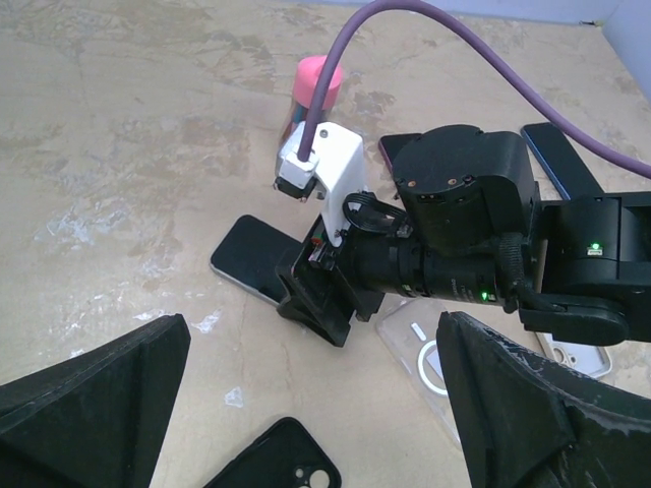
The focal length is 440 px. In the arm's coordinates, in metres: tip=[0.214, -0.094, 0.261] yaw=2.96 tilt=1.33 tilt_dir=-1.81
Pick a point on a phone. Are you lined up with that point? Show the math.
Phone: at (253, 246)
Going straight down, the gripper lands at: (250, 417)
Gap right in the image: about -0.012 m
Gap up in the image: about 0.157 m
Image right, in the arm's axes = (cos(yaw), sin(yaw)) = (cos(2.96), sin(2.96)) = (-0.984, 0.181)
Image up, in the arm's axes = (-sin(yaw), cos(yaw)) = (-0.181, -0.984)
Move = gap right * image right + gap up * image up = -0.012 * (-0.984, 0.181) + 0.157 * (-0.181, -0.984) = (-0.017, -0.157) m
Goal = tip + move = (0.214, -0.094) + (-0.017, -0.157) = (0.197, -0.251) m
Distance to move = sqrt((-0.017)^2 + (-0.157)^2) = 0.158 m
Lined up (within 0.02 m)? 0.158 >= 0.02, so no
